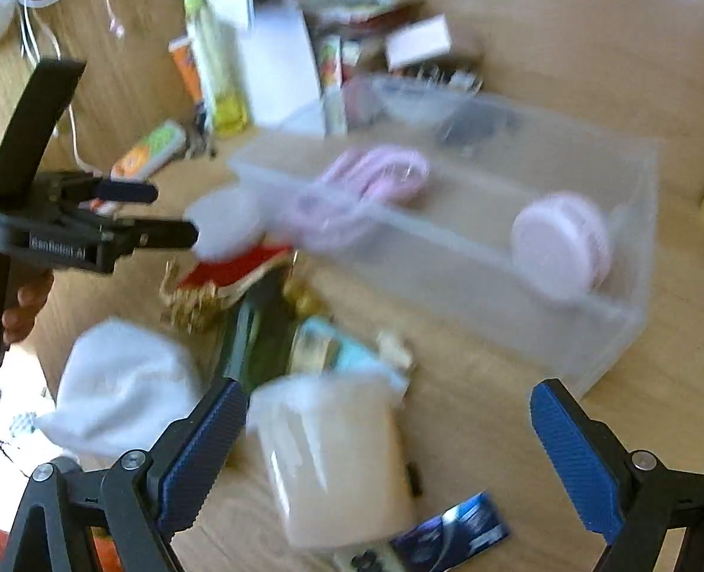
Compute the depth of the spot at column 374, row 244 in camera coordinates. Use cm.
roughly 19.8 cm

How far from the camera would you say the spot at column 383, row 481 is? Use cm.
roughly 11.8 cm

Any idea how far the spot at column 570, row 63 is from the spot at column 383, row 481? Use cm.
roughly 37.6 cm

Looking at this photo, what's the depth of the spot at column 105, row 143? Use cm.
roughly 36.9 cm

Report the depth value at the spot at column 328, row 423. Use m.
roughly 0.127 m

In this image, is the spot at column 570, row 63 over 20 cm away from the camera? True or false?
true

